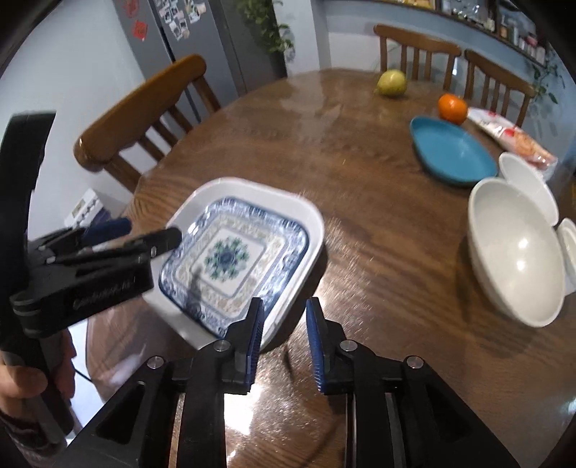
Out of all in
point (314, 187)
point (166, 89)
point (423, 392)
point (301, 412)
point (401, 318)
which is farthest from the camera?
point (166, 89)

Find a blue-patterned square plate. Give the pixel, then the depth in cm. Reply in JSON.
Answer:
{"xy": [230, 256], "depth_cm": 19.0}

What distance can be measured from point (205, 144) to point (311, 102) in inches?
8.02

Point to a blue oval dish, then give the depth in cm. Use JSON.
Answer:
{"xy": [450, 151], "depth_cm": 23.0}

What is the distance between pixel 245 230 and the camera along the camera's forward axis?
0.202 meters

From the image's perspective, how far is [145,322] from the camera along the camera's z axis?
0.590 ft

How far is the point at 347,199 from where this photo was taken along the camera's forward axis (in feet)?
0.701

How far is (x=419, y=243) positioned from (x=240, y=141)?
0.276 m

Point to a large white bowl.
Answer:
[515, 256]

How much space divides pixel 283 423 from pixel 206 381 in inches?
4.32

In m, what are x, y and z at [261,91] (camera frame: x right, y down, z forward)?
(-0.055, -0.349, 0.411)

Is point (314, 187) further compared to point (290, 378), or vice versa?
point (314, 187)

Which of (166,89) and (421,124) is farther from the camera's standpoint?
(166,89)

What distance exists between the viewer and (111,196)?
1.214 metres

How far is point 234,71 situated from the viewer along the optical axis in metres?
0.830

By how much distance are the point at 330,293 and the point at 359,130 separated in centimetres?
24.0

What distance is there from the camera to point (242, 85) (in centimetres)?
92.7

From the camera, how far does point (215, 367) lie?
65 millimetres

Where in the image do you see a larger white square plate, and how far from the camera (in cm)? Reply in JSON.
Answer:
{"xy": [306, 220], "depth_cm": 18.7}

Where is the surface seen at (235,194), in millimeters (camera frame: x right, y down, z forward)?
(-51, -53, 220)

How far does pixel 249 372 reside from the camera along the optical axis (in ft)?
0.227
